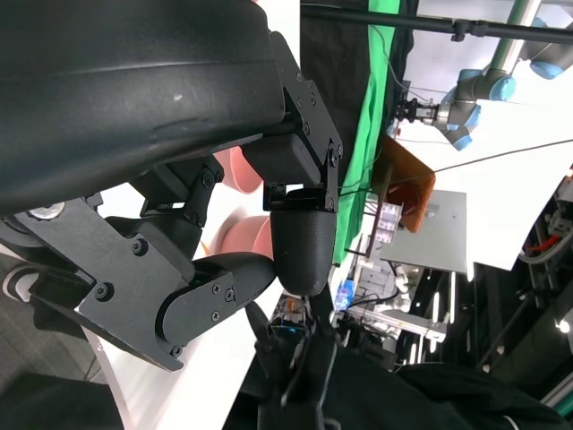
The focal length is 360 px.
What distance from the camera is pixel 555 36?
2.326 ft

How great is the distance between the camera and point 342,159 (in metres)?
1.007

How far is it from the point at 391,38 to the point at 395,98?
41.7cm

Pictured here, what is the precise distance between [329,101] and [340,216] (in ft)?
1.189

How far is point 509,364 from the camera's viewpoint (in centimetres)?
383.6

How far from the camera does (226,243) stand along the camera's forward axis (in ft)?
1.605

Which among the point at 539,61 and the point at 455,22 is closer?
the point at 455,22

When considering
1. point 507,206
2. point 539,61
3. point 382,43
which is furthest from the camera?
point 507,206

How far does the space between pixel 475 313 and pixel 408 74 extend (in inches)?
161.71

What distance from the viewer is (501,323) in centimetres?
424.7

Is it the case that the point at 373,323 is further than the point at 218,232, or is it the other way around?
the point at 373,323

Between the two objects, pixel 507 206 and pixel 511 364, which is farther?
pixel 511 364

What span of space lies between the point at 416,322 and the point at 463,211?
1.342m

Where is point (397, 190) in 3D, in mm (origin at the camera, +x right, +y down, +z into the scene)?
(374, -87, 1245)

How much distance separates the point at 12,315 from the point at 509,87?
160.4 centimetres

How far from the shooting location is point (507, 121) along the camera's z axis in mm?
1790

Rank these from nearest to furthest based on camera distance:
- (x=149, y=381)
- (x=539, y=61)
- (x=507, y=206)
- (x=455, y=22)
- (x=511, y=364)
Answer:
(x=149, y=381), (x=455, y=22), (x=539, y=61), (x=507, y=206), (x=511, y=364)

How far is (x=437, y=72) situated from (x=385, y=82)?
1.121 meters

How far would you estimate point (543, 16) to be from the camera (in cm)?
142.4

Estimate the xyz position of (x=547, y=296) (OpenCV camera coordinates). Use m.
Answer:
(2.683, 0.859, 3.679)

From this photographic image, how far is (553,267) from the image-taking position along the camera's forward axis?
3707mm

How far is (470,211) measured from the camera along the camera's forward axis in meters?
2.137

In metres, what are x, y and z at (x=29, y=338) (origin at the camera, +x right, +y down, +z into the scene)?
(-0.737, 0.346, 0.987)
